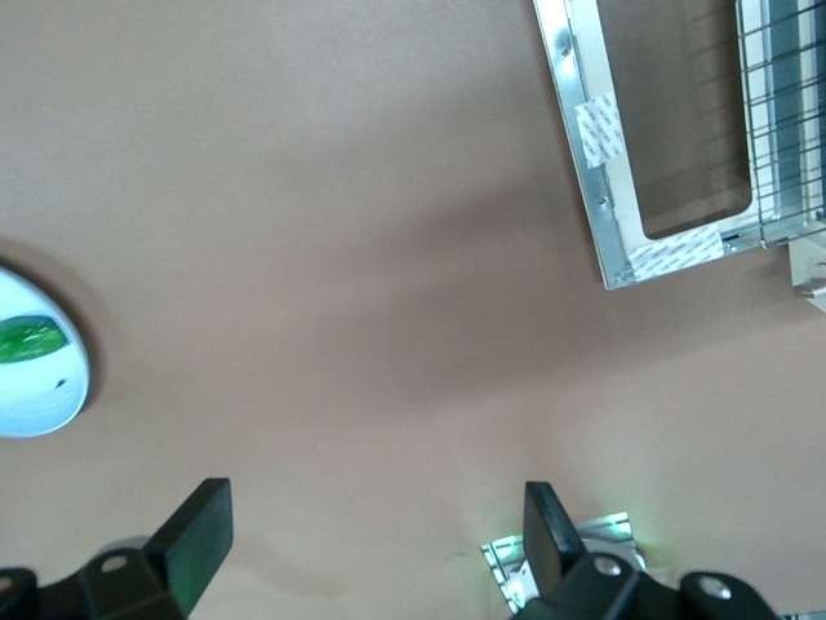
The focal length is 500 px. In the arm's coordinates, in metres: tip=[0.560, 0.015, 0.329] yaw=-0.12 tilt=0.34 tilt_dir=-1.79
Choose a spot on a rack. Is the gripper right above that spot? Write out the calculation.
Rack: pixel (787, 118)
Spot straight below the gripper: (420, 201)
Gap right in the picture ≈ 0.284 m
Gap up in the picture ≈ 0.073 m
Picture right, in the arm's axes = (cos(yaw), sin(yaw)) = (cos(-0.12), sin(-0.12)) = (0.993, -0.120)
Picture up, in the arm's axes = (-sin(yaw), cos(yaw)) = (0.120, 0.993)
Move = gap right · picture right + gap up · picture up = 0.284 · (0.993, -0.120) + 0.073 · (0.120, 0.993) = (0.291, 0.038) m
Target = tip + move = (0.560, 0.015) + (0.291, 0.038) = (0.851, 0.053) m
Length of the move = √(0.291² + 0.038²) = 0.293 m
Lined up (within 0.02 m)? 0.293 ≥ 0.02, so no
